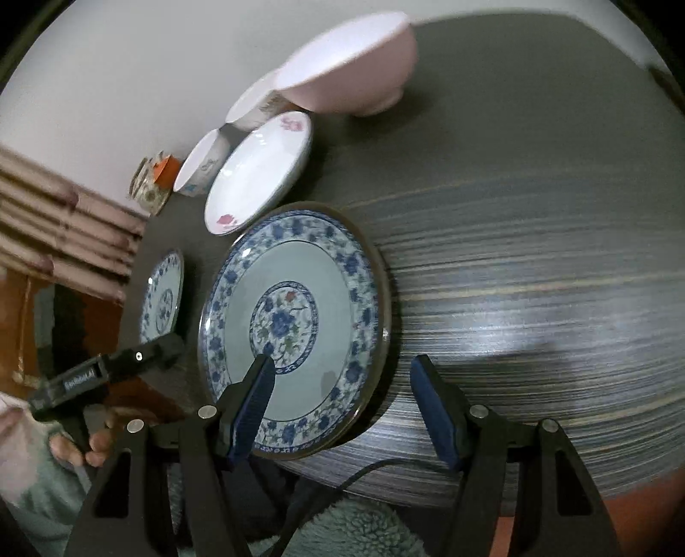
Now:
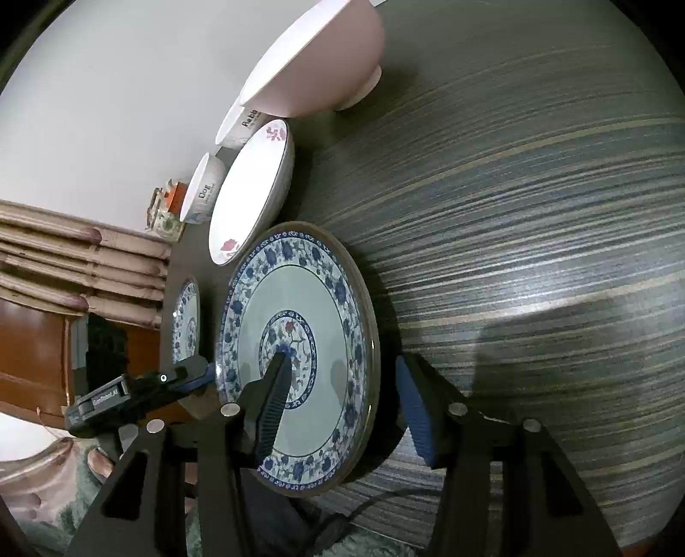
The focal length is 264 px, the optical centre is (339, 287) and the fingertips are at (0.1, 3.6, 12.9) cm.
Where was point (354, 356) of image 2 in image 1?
[361, 319]
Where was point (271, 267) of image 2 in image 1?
[276, 241]
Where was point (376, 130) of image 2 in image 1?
[390, 140]
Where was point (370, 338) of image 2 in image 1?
[383, 304]
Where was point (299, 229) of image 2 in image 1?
[315, 209]
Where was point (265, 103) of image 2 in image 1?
[299, 95]
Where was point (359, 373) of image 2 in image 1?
[366, 333]
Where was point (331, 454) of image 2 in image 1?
[329, 412]
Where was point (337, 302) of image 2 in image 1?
[345, 274]
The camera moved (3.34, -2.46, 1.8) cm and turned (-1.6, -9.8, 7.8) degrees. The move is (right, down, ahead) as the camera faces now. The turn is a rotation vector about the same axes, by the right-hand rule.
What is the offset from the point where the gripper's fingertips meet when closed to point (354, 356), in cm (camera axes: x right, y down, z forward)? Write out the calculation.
Same point in image 1: (361, 319)
Lens distortion: small
Without the rotation = (361, 319) rotated by (1.6, 9.8, -7.8) degrees = (411, 306)
Disparity in x = 411 - 354 = 57 px
Pixels from centre = 411 - 339 = 72 px
Depth = (focal length · move right - pixels from centre · move ahead) / disparity = (264 · 3.34 - 72 · 1.8) / 57 = (881.76 - 129.6) / 57 = 752.16 / 57 = 13.2 cm
Right of the camera ≈ 0.8 cm
Down from the camera ≈ 3.6 cm
From the fingertips = (right, down, depth) - fingertips = (0.8, 3.6, 13.2) - (0.1, 3.6, 12.9) = (0.7, 0.0, 0.3) cm
If I closed now, would that point be between the fingertips? yes
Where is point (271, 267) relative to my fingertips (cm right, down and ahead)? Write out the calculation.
Same point in image 1: (276, 241)
Lens distortion: small
Without the rotation = (276, 241) rotated by (1.6, 9.8, -7.8) degrees = (316, 241)
Disparity in x = 316 - 271 = 45 px
Pixels from centre = 316 - 339 = -23 px
Depth = (focal length · move right - pixels from centre · move ahead) / disparity = (264 · 3.34 - (-23) · 1.8) / 45 = (881.76 - (-41.4)) / 45 = 923.16 / 45 = 20.5 cm
Right of the camera = (x - centre x) · depth / focal length = (271 - 339) · 20.5 / 264 = -5.3 cm
Down from the camera = (y - centre y) · depth / focal length = (267 - 287) · 20.5 / 264 = -1.6 cm
From the fingertips = (right, down, depth) - fingertips = (-5.3, -1.6, 20.5) - (0.1, 3.6, 12.9) = (-5.4, -5.2, 7.6) cm
If I closed now, would that point be between the fingertips? no
